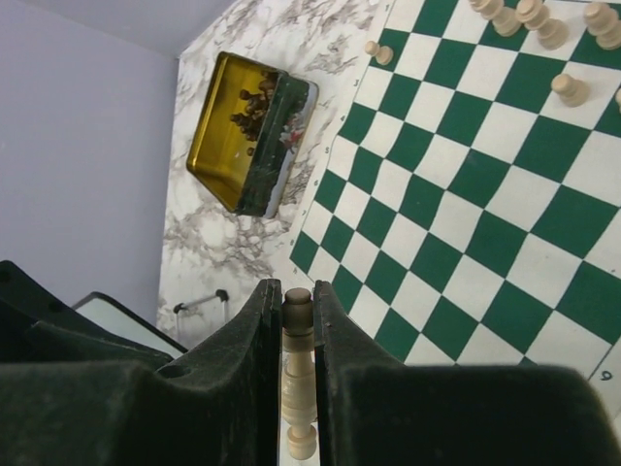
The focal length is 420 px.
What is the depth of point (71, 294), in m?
0.730
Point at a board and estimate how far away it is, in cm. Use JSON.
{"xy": [507, 225], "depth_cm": 29.6}
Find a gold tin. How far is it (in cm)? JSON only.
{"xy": [247, 198], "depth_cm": 48.2}
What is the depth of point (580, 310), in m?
0.257
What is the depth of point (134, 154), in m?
0.809
